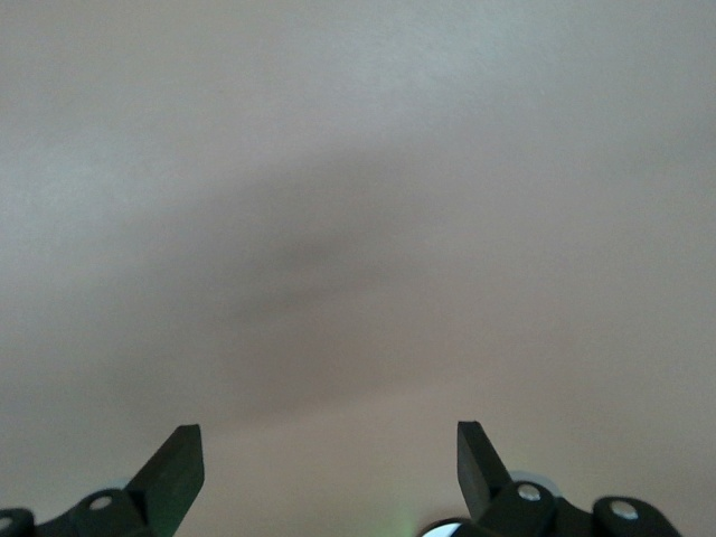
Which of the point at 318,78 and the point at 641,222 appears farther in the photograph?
the point at 641,222

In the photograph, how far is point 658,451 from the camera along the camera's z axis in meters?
0.602

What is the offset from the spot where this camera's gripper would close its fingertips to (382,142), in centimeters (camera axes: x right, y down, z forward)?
(3.4, -20.0, 31.0)

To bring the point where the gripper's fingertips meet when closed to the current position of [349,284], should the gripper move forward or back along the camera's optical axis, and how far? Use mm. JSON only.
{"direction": "forward", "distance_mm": 369}

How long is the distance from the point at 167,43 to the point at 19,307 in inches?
15.39

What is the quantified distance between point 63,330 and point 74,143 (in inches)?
9.78

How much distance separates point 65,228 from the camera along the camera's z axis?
20.49 inches

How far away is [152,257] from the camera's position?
1.737 ft

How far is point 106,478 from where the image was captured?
65.4 centimetres

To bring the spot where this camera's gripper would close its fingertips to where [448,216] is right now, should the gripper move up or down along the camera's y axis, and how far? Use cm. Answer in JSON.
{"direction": "up", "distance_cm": 12.2}

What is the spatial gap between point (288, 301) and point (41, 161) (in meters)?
0.325

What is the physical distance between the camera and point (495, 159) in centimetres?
47.7

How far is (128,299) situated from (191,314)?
8.3cm

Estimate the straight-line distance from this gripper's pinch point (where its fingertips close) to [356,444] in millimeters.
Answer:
490

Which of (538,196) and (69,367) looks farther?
(69,367)

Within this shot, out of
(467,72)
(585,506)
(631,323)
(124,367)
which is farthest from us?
(585,506)

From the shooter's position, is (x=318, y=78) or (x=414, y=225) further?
(x=414, y=225)

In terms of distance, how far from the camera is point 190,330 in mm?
562

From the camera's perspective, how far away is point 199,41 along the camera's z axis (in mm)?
446

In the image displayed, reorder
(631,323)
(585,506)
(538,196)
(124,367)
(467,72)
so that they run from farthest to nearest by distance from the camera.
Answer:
(585,506) → (124,367) → (631,323) → (538,196) → (467,72)

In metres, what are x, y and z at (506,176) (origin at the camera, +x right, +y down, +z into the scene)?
(0.163, -0.105, 0.482)

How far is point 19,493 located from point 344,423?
52.9 cm

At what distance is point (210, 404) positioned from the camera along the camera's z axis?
0.601m

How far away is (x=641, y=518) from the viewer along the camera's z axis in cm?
9.2

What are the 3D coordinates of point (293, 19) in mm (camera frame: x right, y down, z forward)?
(-68, -255, 436)

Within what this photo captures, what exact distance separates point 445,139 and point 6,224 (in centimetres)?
53.3

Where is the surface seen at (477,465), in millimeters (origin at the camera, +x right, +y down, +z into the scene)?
(33, 56, 123)
